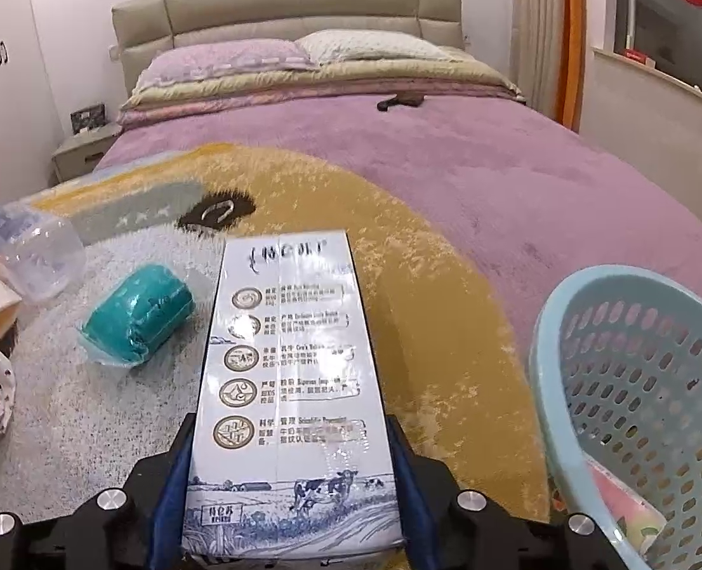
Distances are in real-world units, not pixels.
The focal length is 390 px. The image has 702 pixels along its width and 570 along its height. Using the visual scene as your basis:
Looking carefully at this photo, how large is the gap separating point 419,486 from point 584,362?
0.290 m

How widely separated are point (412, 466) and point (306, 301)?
0.072 m

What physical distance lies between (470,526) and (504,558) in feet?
0.038

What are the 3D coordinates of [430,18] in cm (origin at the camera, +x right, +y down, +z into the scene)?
(51.9, -156.3, 187.1)

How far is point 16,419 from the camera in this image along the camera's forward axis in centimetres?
13.3

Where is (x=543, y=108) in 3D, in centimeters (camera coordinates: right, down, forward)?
(117.7, -107.0, 197.6)

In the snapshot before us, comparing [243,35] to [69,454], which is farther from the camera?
[243,35]

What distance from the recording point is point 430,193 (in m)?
0.729

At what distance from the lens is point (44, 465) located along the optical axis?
118 millimetres

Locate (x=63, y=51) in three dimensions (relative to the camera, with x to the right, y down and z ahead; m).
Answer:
(-1.561, -1.449, 1.509)

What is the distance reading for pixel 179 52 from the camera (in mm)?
1433

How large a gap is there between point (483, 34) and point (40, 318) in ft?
9.095

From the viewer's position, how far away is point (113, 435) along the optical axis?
0.134 m

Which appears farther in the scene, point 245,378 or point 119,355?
point 119,355

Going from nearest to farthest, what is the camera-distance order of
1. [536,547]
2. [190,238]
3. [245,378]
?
1. [536,547]
2. [245,378]
3. [190,238]

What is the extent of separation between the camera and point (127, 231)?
0.250 meters

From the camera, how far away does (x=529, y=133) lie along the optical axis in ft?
3.783

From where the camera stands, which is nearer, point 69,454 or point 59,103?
point 69,454

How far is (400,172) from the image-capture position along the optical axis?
2.638ft

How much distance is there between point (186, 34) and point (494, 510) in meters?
2.198

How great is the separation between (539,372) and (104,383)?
0.215 meters

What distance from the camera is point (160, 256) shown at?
0.226 meters

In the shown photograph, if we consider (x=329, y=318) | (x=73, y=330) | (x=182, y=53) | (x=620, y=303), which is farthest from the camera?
(x=182, y=53)
